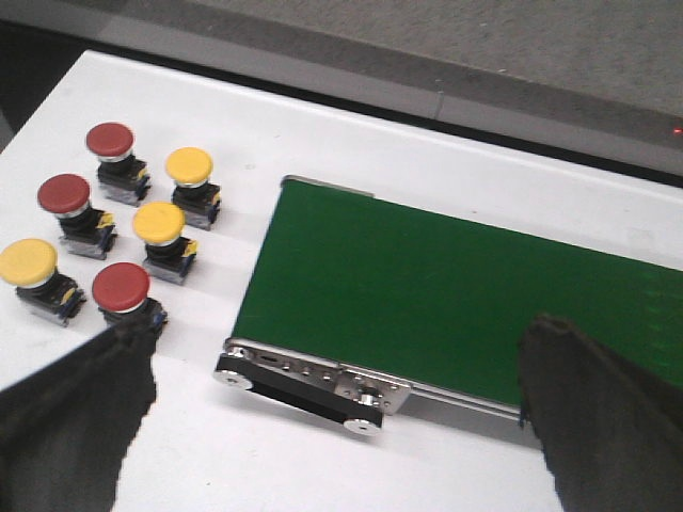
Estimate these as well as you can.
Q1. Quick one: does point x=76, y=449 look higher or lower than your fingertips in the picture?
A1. lower

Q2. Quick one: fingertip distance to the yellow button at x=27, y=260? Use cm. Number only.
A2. 33.3

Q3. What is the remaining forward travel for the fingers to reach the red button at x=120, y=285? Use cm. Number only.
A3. 23.5

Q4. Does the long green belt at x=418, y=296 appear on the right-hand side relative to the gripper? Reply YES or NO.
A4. YES

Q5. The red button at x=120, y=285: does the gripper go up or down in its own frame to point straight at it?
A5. down

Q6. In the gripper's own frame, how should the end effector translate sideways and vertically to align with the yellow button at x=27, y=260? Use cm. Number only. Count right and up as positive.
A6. (-21.5, -7.4)

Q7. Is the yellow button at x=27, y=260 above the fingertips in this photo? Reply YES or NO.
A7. YES

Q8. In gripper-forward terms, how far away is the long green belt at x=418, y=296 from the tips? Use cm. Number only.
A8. 25.7

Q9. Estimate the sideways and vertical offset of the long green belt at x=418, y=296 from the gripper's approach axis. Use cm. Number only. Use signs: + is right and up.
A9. (6.2, -11.1)

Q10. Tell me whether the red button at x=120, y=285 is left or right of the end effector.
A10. left

